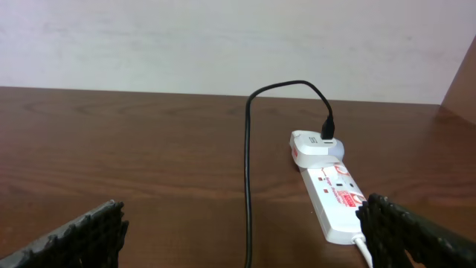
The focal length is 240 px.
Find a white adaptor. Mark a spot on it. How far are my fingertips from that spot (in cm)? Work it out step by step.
Where the fingertips would meet: at (235, 221), depth ≈ 9.5 cm
White adaptor: at (336, 196), depth ≈ 29.9 cm
Forward = object depth - fingertip depth = 29.9 - 9.5 = 20.4 cm
Right of the fingertips ≈ 12.5 cm
Down from the fingertips ≈ 4.4 cm
Straight-line distance = sqrt(forward^2 + right^2 + down^2) = sqrt(20.4^2 + 12.5^2 + 4.4^2) = 24.3 cm
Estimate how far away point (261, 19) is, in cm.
52.7
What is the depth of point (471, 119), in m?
0.557
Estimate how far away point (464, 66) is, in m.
0.583
